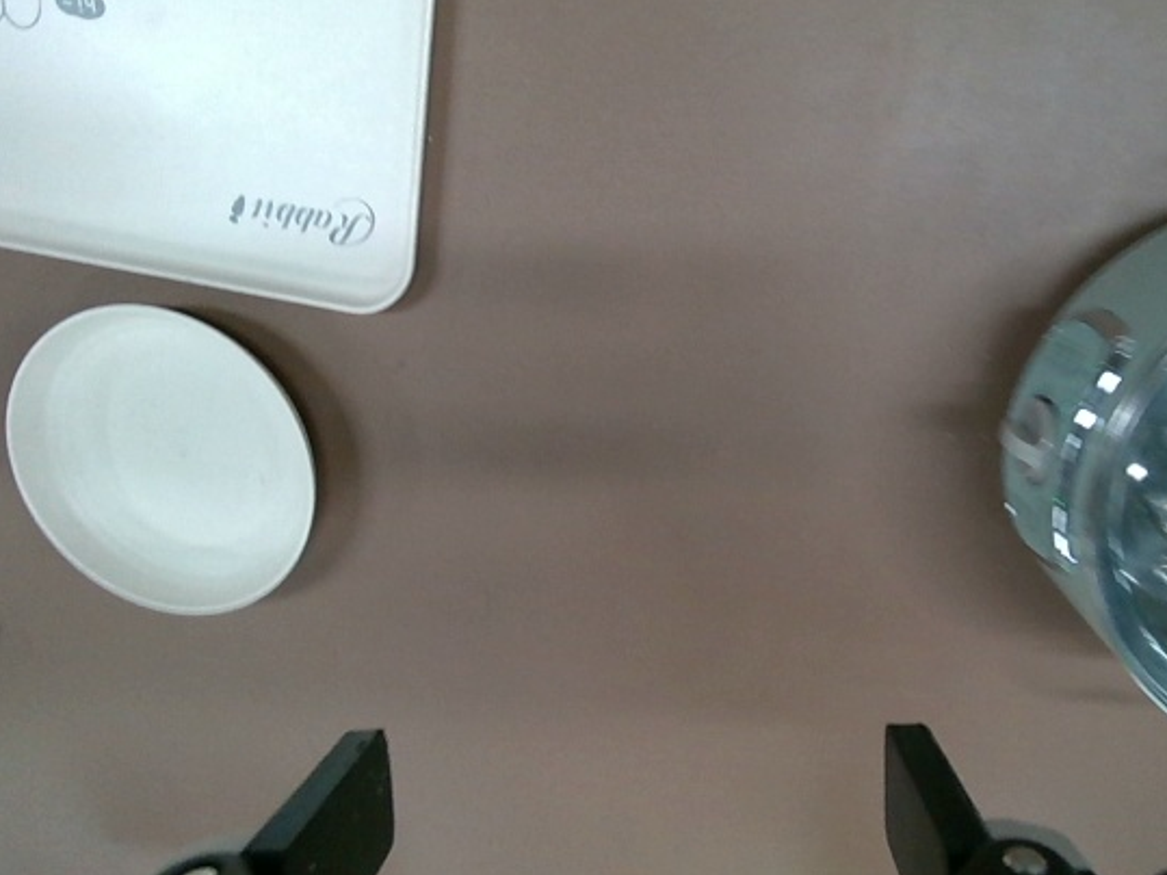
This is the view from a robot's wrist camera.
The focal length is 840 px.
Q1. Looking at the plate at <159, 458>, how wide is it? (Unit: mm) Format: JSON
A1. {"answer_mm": 198}

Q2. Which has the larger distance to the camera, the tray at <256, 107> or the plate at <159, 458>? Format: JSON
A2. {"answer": "plate"}

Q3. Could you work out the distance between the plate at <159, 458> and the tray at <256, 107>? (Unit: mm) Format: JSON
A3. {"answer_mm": 230}

